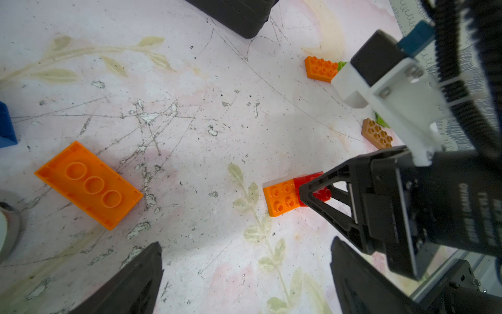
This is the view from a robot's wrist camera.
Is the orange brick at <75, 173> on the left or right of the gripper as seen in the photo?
Pretty sure it's left.
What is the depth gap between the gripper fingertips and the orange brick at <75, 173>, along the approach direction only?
About 4.9 centimetres.
